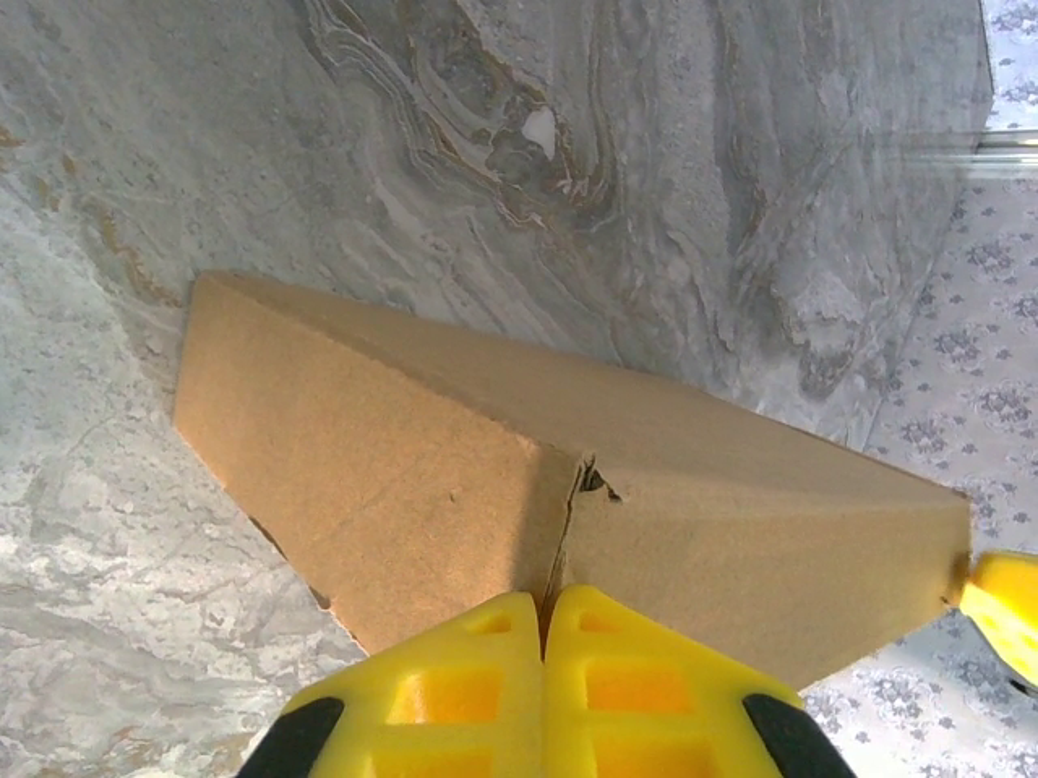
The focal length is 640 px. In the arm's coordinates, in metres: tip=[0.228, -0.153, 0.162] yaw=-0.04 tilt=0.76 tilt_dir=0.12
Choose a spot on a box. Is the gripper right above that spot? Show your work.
Box: at (487, 469)
Going straight down, the gripper lands at: (428, 552)
Offset right in the picture ≈ 0.004 m
Offset up in the picture ≈ 0.018 m
Picture right, in the arm's axes = (cos(yaw), sin(yaw)) = (cos(-0.04), sin(-0.04)) = (0.999, -0.040)
Picture up, in the arm's axes = (-sin(yaw), cos(yaw)) = (0.040, 0.999)
Move = offset right * picture right + offset up * picture up = 0.004 * (0.999, -0.040) + 0.018 * (0.040, 0.999) = (0.005, 0.018) m
New position = tip + move = (0.228, -0.153) + (0.005, 0.018) = (0.233, -0.135) m
Length of the move = sqrt(0.005^2 + 0.018^2) = 0.019 m
Lined up (within 0.02 m)? 0.019 < 0.02, so yes
